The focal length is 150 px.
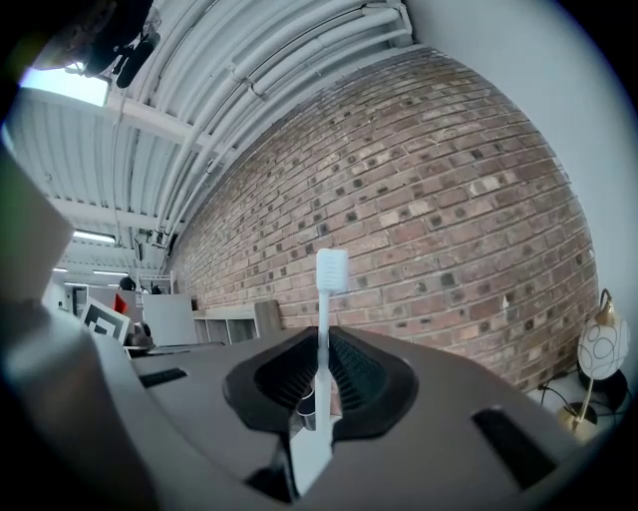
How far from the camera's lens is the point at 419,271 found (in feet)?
1.347

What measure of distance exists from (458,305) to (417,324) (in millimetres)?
137

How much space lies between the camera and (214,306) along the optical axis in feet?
3.449

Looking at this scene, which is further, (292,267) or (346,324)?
(292,267)

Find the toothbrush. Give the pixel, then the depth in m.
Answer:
(328, 275), 0.103 m

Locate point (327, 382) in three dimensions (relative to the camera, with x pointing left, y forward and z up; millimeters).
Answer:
(-5, 100, -103)

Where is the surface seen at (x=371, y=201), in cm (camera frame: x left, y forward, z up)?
(-17.9, 50.8, 19.1)

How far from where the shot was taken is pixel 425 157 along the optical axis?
0.414 m

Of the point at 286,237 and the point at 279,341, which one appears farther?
the point at 286,237

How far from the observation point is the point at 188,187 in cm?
116.1

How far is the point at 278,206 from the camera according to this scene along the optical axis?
2.437 feet

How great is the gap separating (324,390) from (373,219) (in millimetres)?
495

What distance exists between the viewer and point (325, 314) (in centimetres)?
10.5

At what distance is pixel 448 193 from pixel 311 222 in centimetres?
51.4

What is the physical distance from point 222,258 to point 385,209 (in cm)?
111.3

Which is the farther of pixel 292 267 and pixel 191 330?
pixel 191 330

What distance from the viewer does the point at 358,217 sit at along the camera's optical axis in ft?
1.727

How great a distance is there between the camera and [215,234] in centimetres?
112.9
